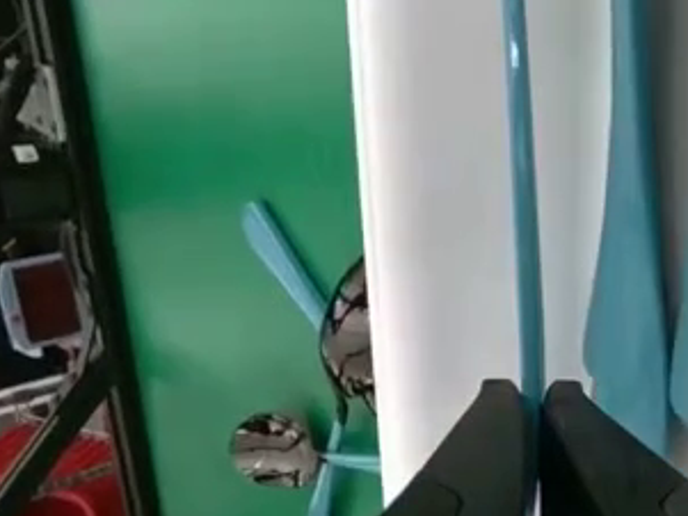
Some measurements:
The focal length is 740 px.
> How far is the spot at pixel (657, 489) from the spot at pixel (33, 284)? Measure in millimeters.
2757 mm
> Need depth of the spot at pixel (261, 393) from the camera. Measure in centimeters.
37.2 cm
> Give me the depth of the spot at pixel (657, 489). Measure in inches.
2.6 in
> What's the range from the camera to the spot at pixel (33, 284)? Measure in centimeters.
261.7 cm
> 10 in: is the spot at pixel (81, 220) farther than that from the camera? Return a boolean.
True
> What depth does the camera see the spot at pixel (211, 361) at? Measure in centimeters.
43.5 cm
